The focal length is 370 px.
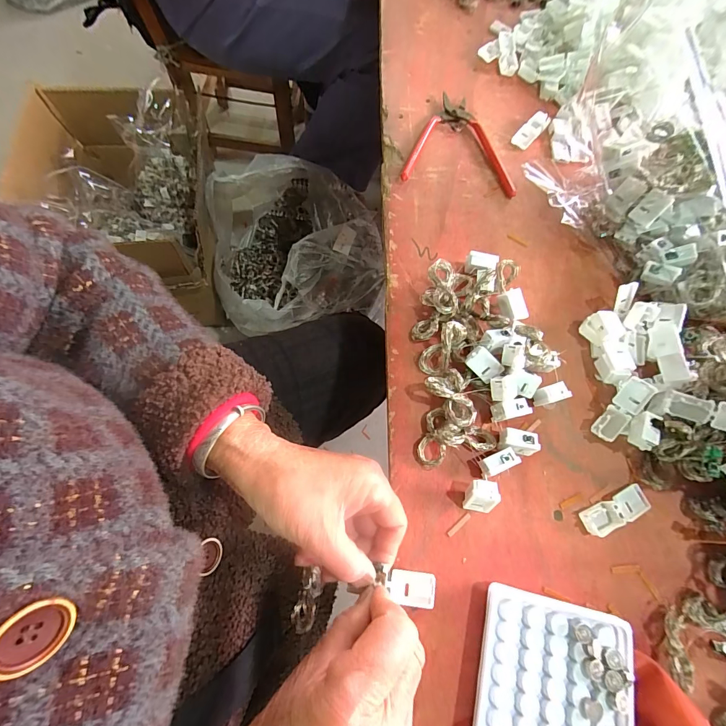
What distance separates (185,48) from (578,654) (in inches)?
45.80

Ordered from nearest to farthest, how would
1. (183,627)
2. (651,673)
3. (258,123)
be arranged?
(183,627)
(651,673)
(258,123)

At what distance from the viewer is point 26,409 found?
13.7 cm

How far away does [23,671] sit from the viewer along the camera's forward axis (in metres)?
0.120

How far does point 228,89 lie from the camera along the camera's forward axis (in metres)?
1.041

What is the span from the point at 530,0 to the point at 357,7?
1.046 feet

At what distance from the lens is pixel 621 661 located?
23.4 cm

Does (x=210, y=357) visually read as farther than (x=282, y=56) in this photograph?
No

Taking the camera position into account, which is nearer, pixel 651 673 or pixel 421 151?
pixel 651 673

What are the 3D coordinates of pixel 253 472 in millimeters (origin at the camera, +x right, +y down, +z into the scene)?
(-64, 64, 214)

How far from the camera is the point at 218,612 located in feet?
0.827

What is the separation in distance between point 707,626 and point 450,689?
0.602 feet

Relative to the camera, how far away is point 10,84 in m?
1.309

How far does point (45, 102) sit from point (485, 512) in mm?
1082

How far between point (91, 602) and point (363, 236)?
73.9 cm

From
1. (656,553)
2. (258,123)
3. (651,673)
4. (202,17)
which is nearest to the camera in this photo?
(651,673)

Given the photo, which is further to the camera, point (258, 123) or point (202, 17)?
point (258, 123)

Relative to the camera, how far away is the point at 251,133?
45.62 inches

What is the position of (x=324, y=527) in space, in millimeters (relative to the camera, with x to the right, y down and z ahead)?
(-22, 94, 208)

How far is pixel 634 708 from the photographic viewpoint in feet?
0.753

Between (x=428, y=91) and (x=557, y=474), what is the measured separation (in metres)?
0.447

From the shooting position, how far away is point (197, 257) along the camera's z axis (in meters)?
0.675

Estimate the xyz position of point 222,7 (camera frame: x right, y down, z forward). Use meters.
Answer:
(-0.266, -0.671, 0.690)
